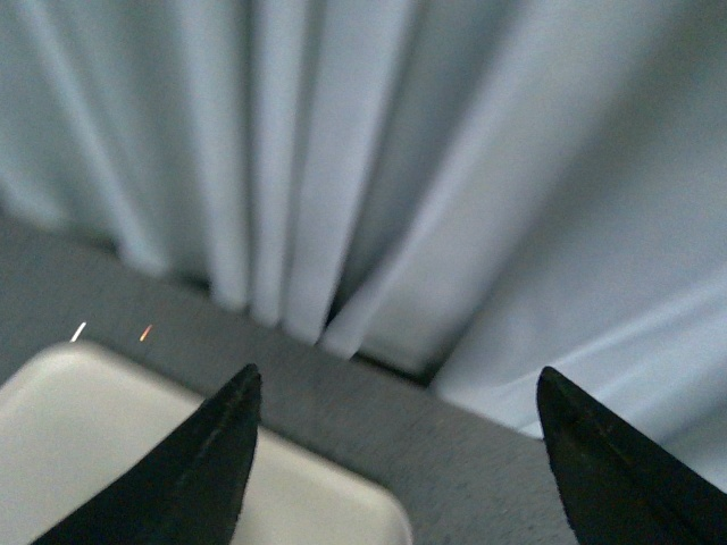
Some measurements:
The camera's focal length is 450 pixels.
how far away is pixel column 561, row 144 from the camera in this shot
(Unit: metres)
0.205 metres
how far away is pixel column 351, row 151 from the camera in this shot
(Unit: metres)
0.229 metres
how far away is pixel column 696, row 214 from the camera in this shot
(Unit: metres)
0.180 metres
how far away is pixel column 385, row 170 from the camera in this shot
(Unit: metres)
0.246 metres
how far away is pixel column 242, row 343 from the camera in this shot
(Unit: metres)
0.388 metres
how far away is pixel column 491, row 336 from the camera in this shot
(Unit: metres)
0.309 metres
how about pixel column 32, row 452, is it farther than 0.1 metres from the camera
yes
